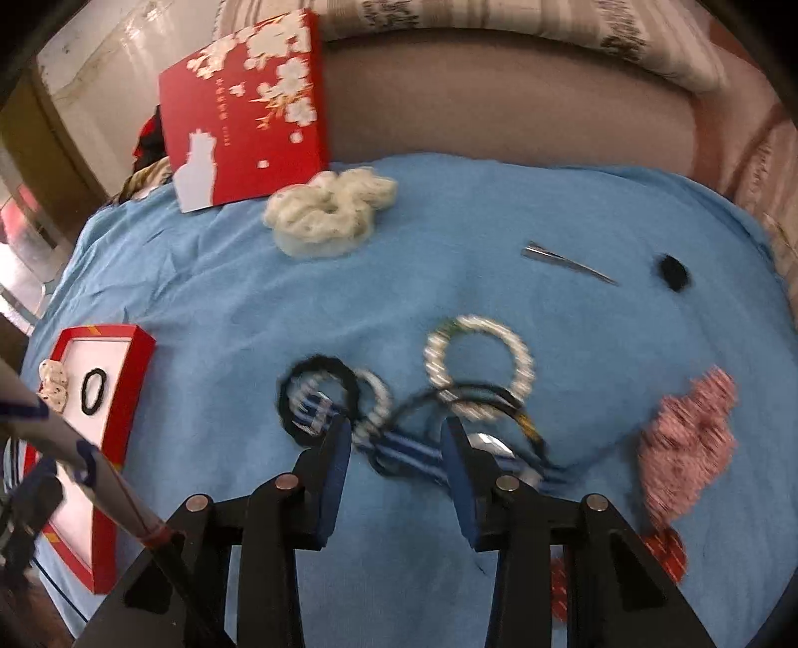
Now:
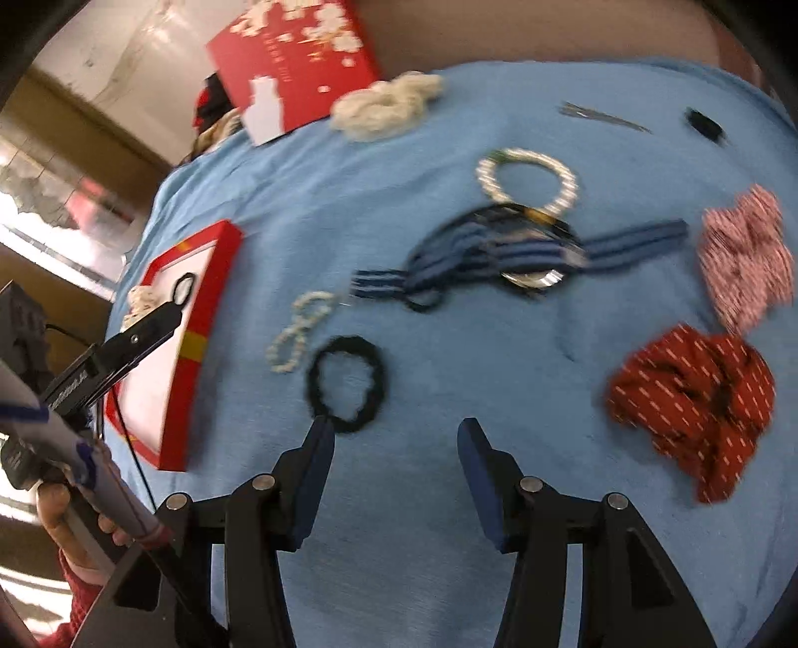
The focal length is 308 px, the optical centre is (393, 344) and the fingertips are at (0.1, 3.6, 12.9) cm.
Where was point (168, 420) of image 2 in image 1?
[96, 536]
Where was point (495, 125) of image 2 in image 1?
[448, 265]
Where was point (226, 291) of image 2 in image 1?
[139, 412]
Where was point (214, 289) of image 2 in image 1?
[127, 405]
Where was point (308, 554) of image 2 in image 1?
out of view
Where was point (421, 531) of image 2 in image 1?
out of view
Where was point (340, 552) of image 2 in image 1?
out of view
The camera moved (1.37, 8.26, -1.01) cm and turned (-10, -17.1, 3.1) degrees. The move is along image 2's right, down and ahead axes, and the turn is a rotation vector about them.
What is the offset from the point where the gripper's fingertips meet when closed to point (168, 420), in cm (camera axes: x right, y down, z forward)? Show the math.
Same point in image 1: (96, 536)
Lens distortion: too large to triangulate
Depth ≈ 20.9 cm
Right of the camera ≈ -19.6 cm
Down from the camera ≈ 6.6 cm
From the fingertips = (right, down, depth) − fingertips = (-19.6, 6.6, 20.9) − (0.1, 3.6, 12.9) = (-19.7, 3.0, 8.0) cm
Between the fingers? no
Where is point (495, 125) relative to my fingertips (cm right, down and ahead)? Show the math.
Same point in image 1: (448, 265)
Lens distortion: too large to triangulate
Depth ≈ 19.5 cm
Right of the camera ≈ 8.3 cm
Down from the camera ≈ -18.0 cm
From the fingertips = (right, down, depth) − fingertips = (8.3, -18.0, 19.5) − (0.1, 3.6, 12.9) = (8.2, -21.6, 6.6) cm
Between the fingers? no
